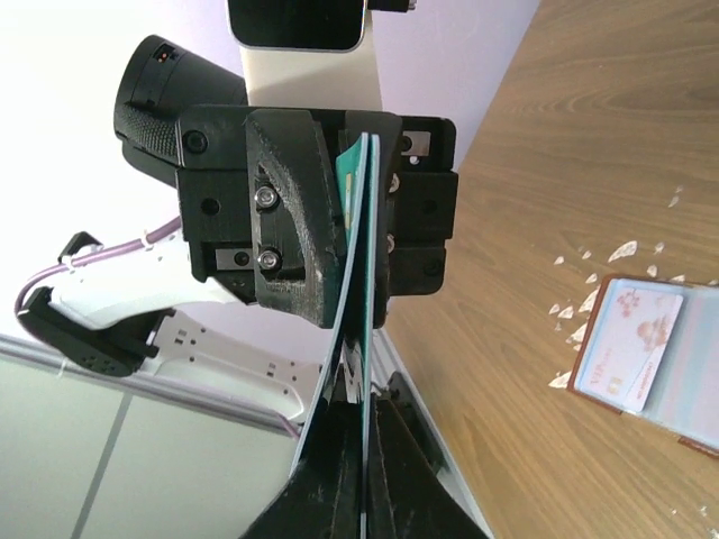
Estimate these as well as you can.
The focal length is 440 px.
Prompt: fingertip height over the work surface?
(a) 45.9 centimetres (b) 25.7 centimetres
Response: (b)

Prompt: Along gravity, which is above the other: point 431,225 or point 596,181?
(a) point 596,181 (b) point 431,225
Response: (b)

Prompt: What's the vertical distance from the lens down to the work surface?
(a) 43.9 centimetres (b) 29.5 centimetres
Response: (b)

